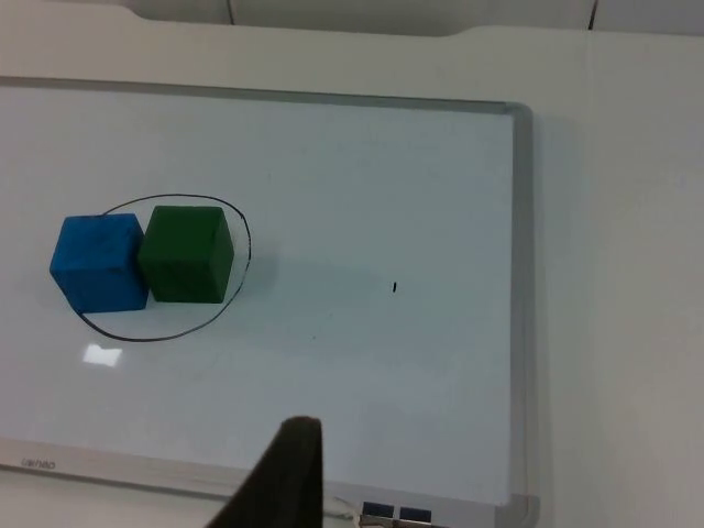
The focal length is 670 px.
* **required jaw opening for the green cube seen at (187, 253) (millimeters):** 69
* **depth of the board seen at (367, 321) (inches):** 18.4
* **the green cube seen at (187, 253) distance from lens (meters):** 0.447
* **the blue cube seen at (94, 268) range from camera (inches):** 17.5
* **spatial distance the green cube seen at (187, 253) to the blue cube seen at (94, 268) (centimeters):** 6.2
